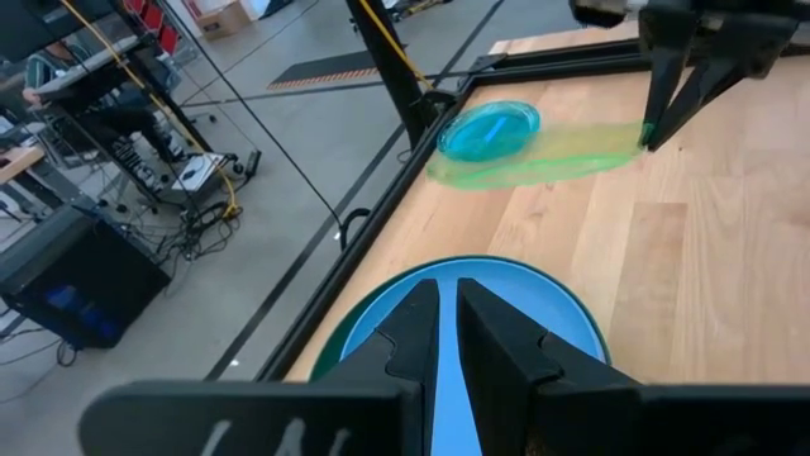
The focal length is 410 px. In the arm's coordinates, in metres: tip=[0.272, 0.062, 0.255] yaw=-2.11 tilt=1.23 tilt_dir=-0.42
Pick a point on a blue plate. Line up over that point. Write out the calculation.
Blue plate: at (529, 290)
Where the gripper would land: below the picture
Gap right in the picture ≈ 0.030 m
Gap up in the picture ≈ 0.160 m
Picture right, in the arm's axes = (cos(yaw), sin(yaw)) = (cos(-2.11), sin(-2.11)) = (-0.513, -0.858)
Picture up, in the arm's axes = (-sin(yaw), cos(yaw)) = (0.858, -0.513)
Move = gap right * picture right + gap up * picture up = 0.030 * (-0.513, -0.858) + 0.160 * (0.858, -0.513) = (0.122, -0.108) m
Target = tip + move = (0.272, 0.062) + (0.122, -0.108) = (0.394, -0.046) m
Distance to move = sqrt(0.122^2 + (-0.108)^2) = 0.163 m
Lined up before moving (within 0.02 m)? 0.163 >= 0.02, so no
